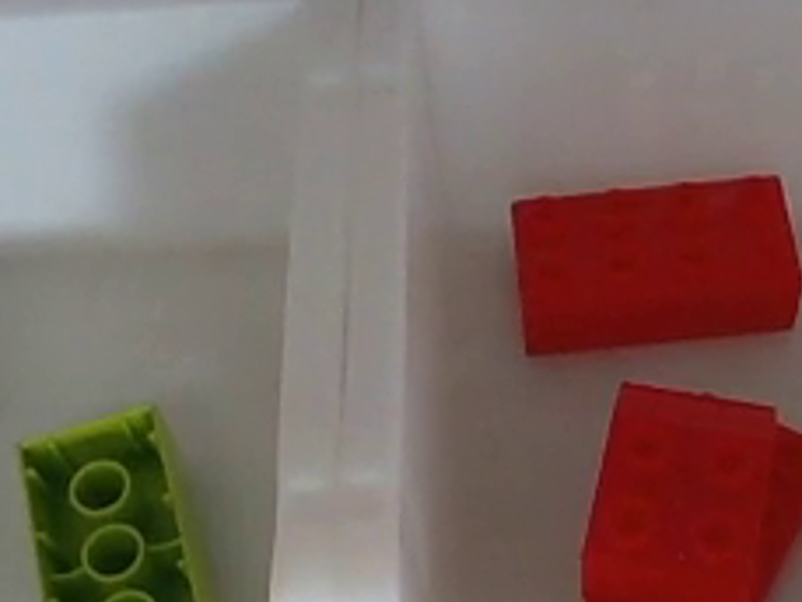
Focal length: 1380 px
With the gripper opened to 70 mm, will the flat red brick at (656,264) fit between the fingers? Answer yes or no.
yes
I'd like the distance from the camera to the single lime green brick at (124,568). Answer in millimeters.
295
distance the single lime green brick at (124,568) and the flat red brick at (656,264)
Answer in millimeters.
135
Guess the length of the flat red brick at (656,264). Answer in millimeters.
64
